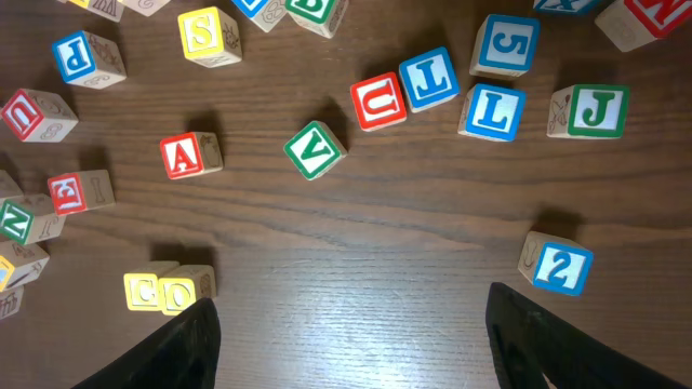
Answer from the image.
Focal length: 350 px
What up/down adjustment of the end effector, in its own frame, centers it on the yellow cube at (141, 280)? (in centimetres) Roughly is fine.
It's 10 centimetres down.

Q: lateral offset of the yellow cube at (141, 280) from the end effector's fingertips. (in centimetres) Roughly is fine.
Roughly 16 centimetres left.

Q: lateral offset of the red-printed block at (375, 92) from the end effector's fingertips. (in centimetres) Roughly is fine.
Roughly 2 centimetres right.

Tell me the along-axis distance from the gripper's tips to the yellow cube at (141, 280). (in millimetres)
144 millimetres in the pointing direction.

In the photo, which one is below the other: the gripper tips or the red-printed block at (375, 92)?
In the photo, the gripper tips are below the red-printed block at (375, 92).

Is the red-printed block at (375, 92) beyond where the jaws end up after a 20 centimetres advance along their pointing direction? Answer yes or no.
no

